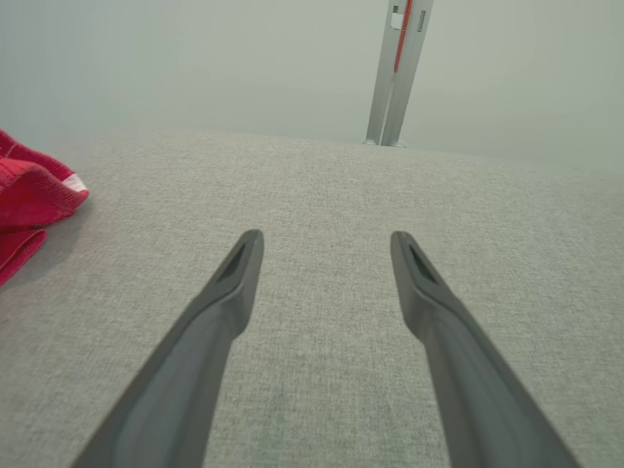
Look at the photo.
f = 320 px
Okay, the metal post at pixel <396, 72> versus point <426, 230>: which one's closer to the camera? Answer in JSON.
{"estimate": "point <426, 230>"}
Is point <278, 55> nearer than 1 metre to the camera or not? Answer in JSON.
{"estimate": true}
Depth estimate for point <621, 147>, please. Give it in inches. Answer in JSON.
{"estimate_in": 28.0}
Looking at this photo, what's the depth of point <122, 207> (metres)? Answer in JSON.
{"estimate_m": 0.251}
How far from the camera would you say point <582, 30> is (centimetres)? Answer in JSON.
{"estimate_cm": 56.0}
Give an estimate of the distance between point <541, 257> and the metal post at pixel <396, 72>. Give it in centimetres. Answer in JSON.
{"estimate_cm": 52.5}
